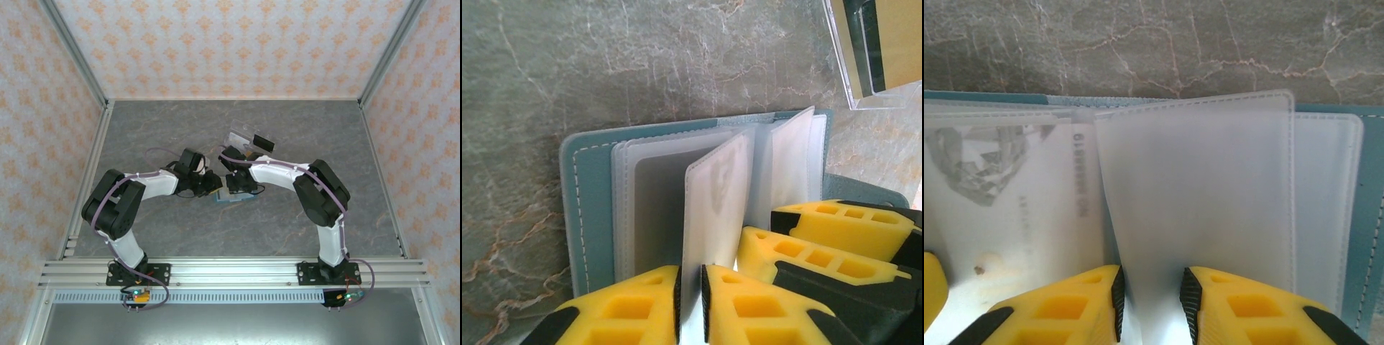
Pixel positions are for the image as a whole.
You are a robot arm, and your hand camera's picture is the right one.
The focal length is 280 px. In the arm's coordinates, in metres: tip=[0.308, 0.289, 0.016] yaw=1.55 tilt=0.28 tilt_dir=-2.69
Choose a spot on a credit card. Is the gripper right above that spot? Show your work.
Credit card: at (1003, 194)
Spot straight below the gripper: (1157, 275)
Offset right in the image ~ -0.045 m
Offset up in the image ~ 0.029 m
Image right, in the arm's axes = (cos(yaw), sin(yaw)) = (cos(1.55), sin(1.55)) = (0.021, 1.000)
Image up, in the arm's axes = (-sin(yaw), cos(yaw)) = (-1.000, 0.021)
Move = offset right * image right + offset up * image up = -0.045 * (0.021, 1.000) + 0.029 * (-1.000, 0.021) = (-0.030, -0.044) m
New position = tip + move = (0.308, 0.289) + (-0.030, -0.044) = (0.278, 0.245) m
Length of the move = sqrt((-0.030)**2 + (-0.044)**2) = 0.053 m
Lined up (within 0.02 m)? 0.053 >= 0.02, so no
